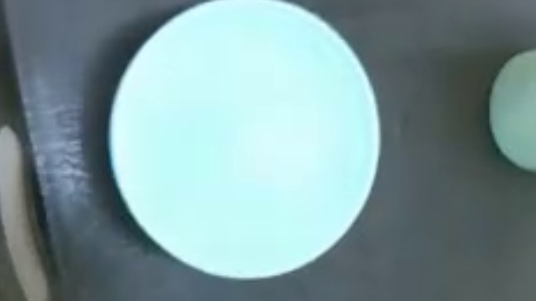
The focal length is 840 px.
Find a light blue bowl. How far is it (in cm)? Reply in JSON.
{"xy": [244, 135], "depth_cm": 33.8}
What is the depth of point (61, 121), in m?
0.36
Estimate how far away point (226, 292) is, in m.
0.39
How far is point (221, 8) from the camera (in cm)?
33.2
